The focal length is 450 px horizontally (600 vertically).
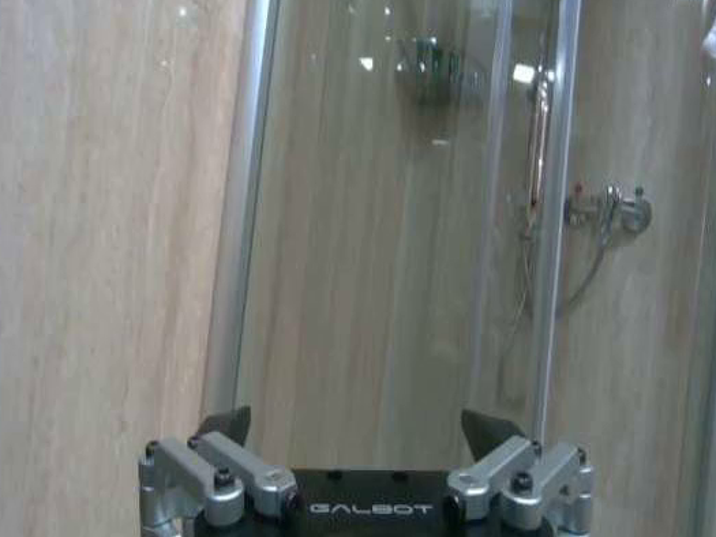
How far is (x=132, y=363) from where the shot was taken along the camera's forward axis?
1.795ft

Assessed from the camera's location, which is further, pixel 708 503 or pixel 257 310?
pixel 708 503

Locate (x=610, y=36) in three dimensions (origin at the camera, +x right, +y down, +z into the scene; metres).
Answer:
(0.625, -0.433, 1.136)

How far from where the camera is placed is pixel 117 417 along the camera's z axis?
1.758 ft

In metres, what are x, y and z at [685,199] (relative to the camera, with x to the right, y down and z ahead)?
(0.750, -0.118, 1.057)

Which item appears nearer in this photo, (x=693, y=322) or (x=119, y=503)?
(x=119, y=503)

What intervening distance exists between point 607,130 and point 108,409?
119.7 centimetres

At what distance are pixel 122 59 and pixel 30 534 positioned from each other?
40.3 centimetres

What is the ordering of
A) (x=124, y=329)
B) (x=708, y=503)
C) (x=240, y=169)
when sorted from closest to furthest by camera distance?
(x=124, y=329) < (x=240, y=169) < (x=708, y=503)

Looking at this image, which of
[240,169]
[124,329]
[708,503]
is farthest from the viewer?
[708,503]

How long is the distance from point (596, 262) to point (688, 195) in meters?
0.215

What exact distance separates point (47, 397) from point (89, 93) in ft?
0.815

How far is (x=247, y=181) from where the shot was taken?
65.6 centimetres

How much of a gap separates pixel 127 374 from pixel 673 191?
1174 mm

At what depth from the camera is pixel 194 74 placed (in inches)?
23.27

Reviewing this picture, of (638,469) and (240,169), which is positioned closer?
(240,169)

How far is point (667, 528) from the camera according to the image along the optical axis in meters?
1.047

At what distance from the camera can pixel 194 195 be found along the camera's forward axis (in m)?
0.615

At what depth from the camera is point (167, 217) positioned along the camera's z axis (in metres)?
0.574

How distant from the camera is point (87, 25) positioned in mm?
456

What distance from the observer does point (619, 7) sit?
112.1 centimetres

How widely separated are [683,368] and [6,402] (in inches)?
50.03

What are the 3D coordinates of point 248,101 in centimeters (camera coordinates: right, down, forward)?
(-16.5, -18.9, 66.4)
